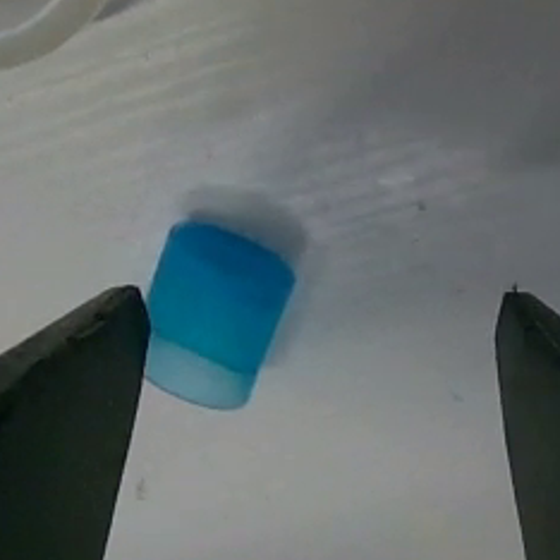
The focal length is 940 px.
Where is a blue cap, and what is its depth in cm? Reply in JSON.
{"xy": [223, 288], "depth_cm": 17.4}
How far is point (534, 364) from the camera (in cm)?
11.8
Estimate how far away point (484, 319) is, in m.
0.188
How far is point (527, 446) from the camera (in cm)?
12.1
